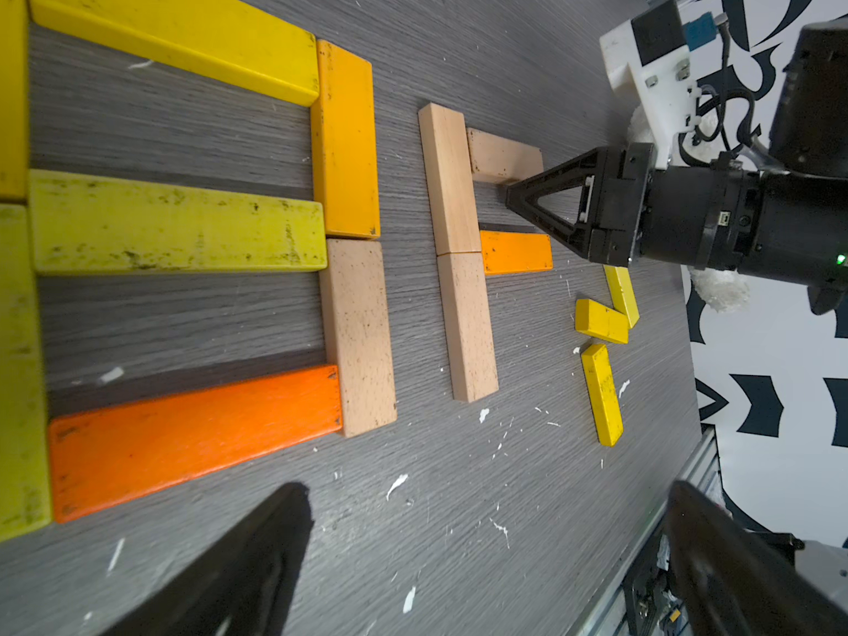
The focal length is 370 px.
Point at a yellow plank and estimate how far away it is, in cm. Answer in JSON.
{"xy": [106, 224], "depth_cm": 12.2}
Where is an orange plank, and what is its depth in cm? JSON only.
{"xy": [124, 452], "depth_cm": 12.0}
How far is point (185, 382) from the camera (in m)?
0.14
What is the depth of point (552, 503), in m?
0.31
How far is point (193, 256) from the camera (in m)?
0.14
